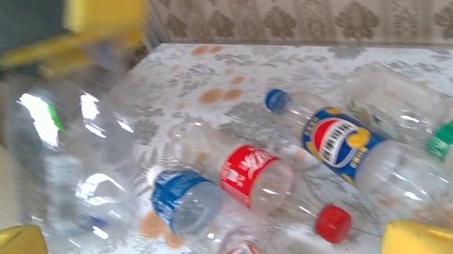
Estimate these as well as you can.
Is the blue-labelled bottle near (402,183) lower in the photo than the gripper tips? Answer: no
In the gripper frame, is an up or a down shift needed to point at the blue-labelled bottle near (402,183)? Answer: down
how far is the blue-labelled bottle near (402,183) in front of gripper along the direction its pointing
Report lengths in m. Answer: 0.152
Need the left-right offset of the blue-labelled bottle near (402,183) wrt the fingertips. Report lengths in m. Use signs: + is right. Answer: 0.157
